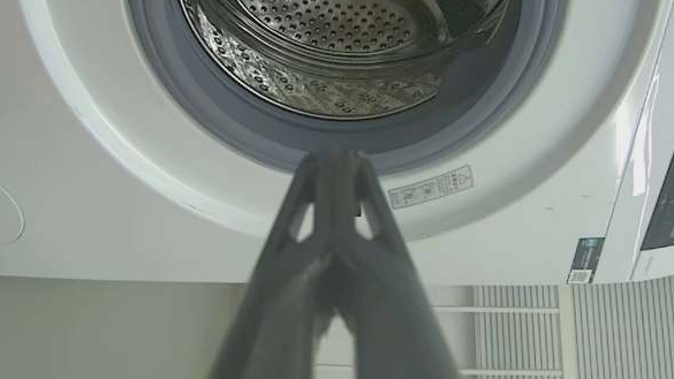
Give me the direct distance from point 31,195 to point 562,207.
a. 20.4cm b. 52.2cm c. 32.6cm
b
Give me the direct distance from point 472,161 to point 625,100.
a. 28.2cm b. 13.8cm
b
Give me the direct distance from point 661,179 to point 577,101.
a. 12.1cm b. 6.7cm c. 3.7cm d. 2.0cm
a
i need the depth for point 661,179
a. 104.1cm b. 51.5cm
b
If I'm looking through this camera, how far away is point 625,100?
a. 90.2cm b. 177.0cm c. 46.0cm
c
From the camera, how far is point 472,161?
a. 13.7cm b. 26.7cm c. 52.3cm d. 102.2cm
c
